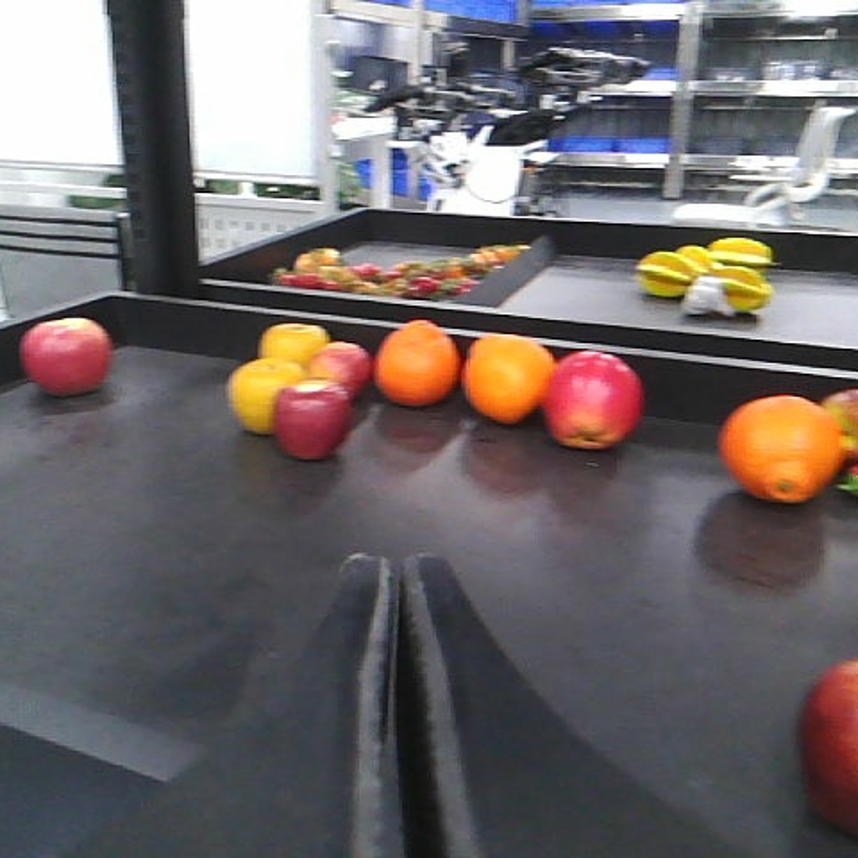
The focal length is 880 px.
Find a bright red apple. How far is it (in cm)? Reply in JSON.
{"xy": [596, 394], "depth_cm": 84.6}
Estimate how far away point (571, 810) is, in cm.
6.4
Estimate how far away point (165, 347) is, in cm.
119.9
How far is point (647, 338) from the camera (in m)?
1.046
